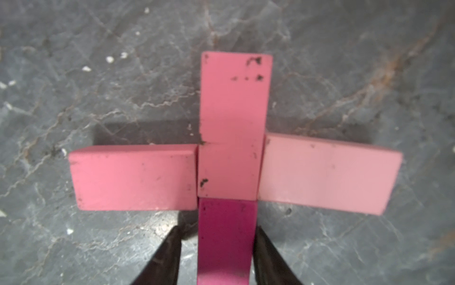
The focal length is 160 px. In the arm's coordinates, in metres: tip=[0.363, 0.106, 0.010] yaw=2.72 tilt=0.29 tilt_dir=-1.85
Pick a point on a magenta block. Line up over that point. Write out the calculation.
Magenta block: pixel (226, 241)
Going straight down, the gripper lands at: (220, 233)
Error right in the image ≈ 0.003 m
Error up in the image ≈ 0.007 m (measured parallel to the ground, though from here the point appears below the landing spot)
Image right, in the arm's axes = (cos(yaw), sin(yaw)) = (cos(2.72), sin(2.72)) = (-0.912, 0.409)
Image up, in the arm's axes = (-sin(yaw), cos(yaw)) = (-0.409, -0.912)
Move = error right × image right + error up × image up = 0.003 × (-0.912, 0.409) + 0.007 × (-0.409, -0.912) = (-0.006, -0.005) m
Target = tip + move = (0.363, 0.106) + (-0.006, -0.005) = (0.357, 0.101) m
Length of the move = √((-0.006)² + (-0.005)²) = 0.008 m
Lined up already (within 0.02 m)? 0.008 < 0.02, so yes
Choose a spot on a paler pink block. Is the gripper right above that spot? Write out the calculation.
Paler pink block: pixel (327, 173)
Going straight down, the gripper lands at: (220, 233)
Error right in the image ≈ 0.049 m
Error up in the image ≈ 0.042 m
Image right, in the arm's axes = (cos(yaw), sin(yaw)) = (cos(2.72), sin(2.72)) = (-0.912, 0.409)
Image up, in the arm's axes = (-sin(yaw), cos(yaw)) = (-0.409, -0.912)
Move = error right × image right + error up × image up = 0.049 × (-0.912, 0.409) + 0.042 × (-0.409, -0.912) = (-0.062, -0.018) m
Target = tip + move = (0.363, 0.106) + (-0.062, -0.018) = (0.301, 0.088) m
Length of the move = √((-0.062)² + (-0.018)²) = 0.065 m
Lined up (within 0.02 m)? 0.065 ≥ 0.02, so no
